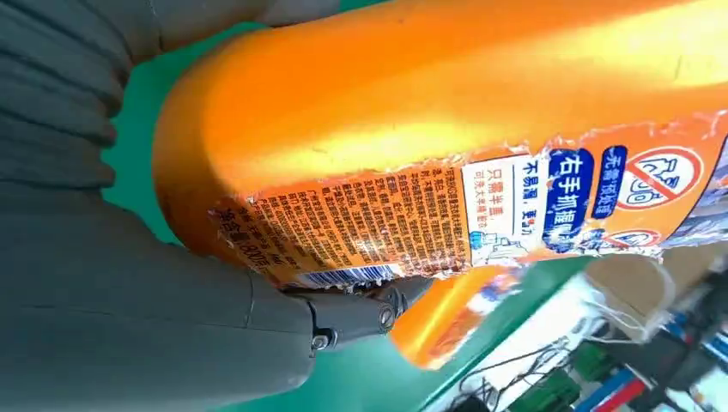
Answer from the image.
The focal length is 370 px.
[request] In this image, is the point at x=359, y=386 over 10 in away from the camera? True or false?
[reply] true
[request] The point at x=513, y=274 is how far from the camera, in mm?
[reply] Around 375 mm.
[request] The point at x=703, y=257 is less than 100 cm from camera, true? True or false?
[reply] true
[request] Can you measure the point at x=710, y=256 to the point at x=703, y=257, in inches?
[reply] Roughly 0.4 in in a straight line.
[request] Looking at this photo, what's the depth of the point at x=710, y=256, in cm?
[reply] 60.8 cm or so.
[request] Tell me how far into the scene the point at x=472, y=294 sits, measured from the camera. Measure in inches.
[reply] Maybe 14.6 in.
